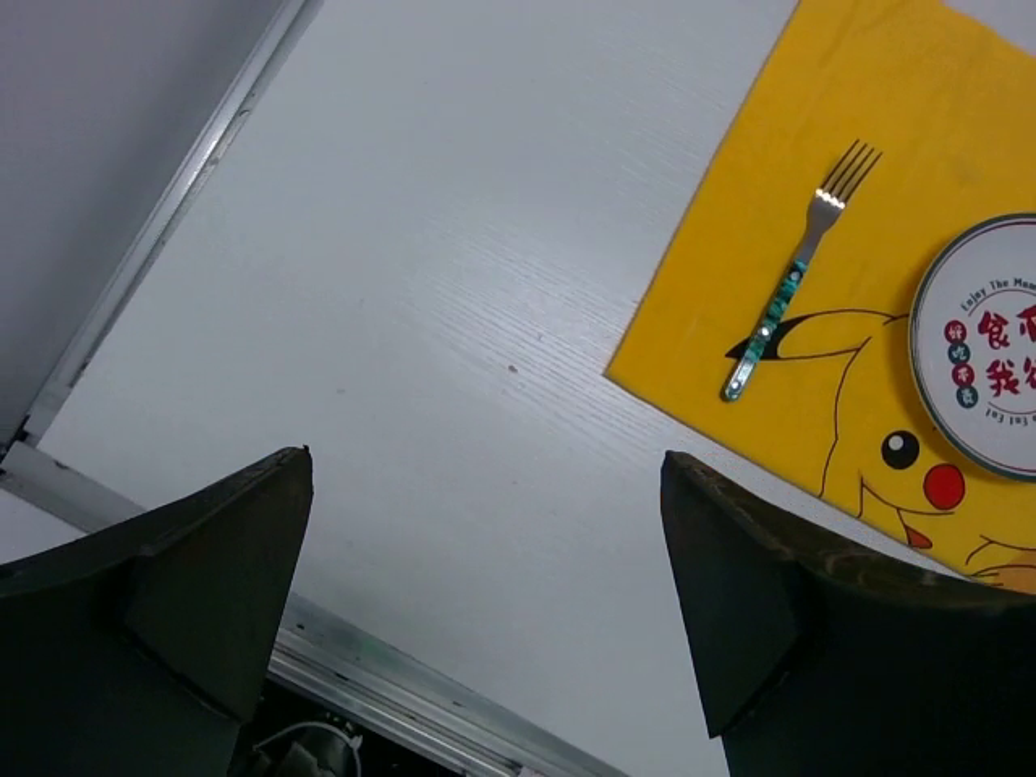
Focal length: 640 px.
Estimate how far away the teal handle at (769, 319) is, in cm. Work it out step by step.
Real span ≈ 12.0 cm
Opposite edges: (727, 400), (802, 259)
Apparent span = sqrt((802 - 727)^2 + (400 - 259)^2) = 160 px
Depth = focal length * real span / apparent span = 640 * 12.0 / 160 = 48.0 cm
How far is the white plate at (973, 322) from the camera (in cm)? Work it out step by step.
Real span ≈ 16.9 cm
Opposite edges: (972, 229), (972, 458)
Apparent span = 458 - 229 = 229 px
Depth = focal length * real span / apparent span = 640 * 16.9 / 229 = 47.2 cm
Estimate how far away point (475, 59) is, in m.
0.461
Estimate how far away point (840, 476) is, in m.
0.463
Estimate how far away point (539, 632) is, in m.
0.441
